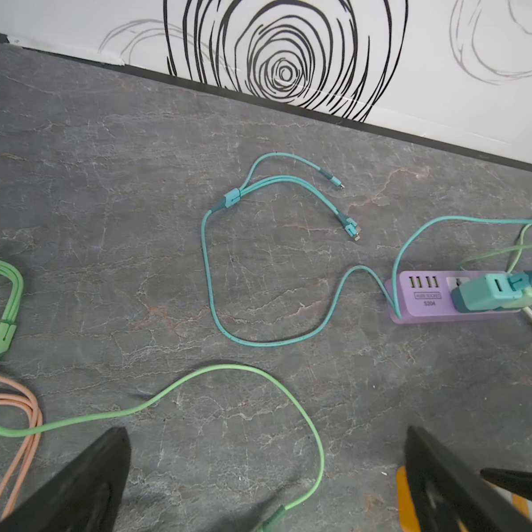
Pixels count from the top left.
Q1. Left or right of the gripper: the purple power strip at [425, 289]?
A1. right

Q2. Tell me whether the jaws would still fall short of the purple power strip at [425, 289] once pushed 0.5 metres along their axis. Yes or no?
A2. no

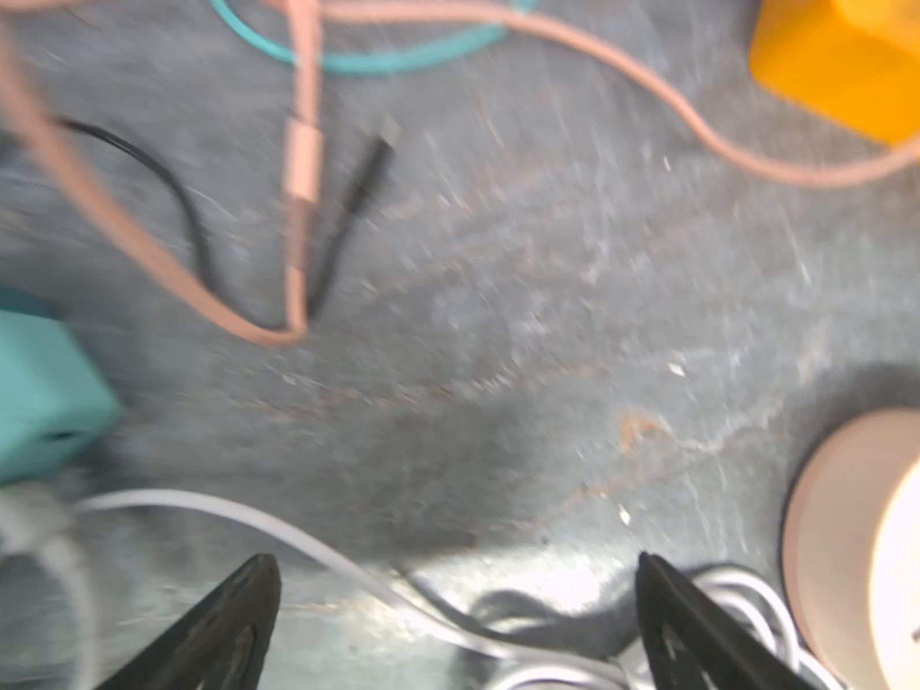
Q3. Left or right of the gripper: the teal plug at [10, 396]?
A3. left

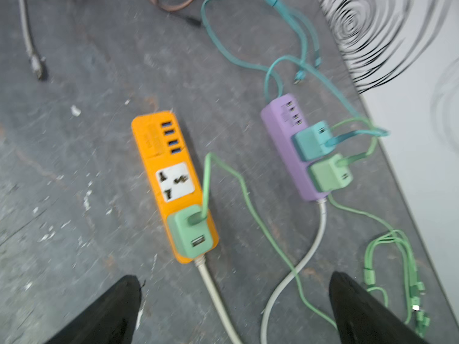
Q4. Left or right of the gripper: the orange power strip at [160, 143]?
A4. left

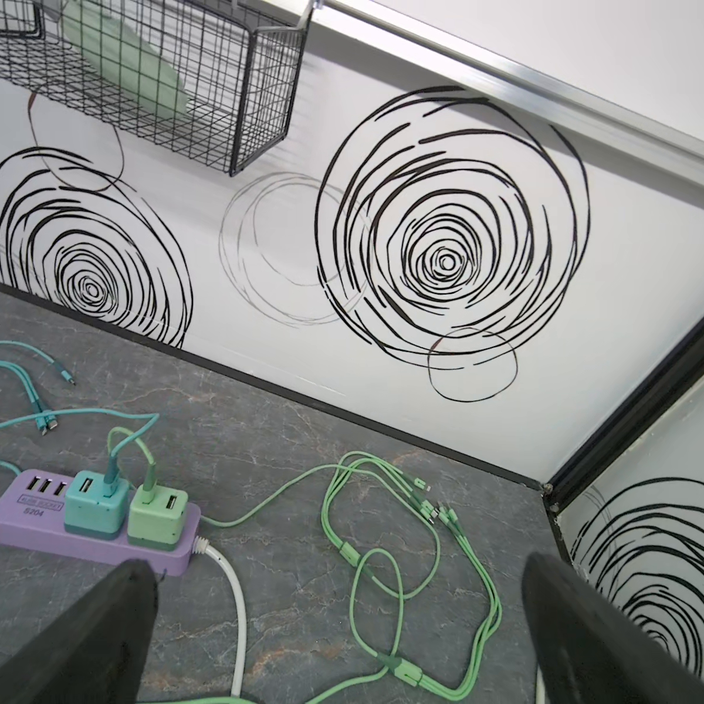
Q5. Left or right of the gripper: the purple power strip at [28, 514]?
A5. left

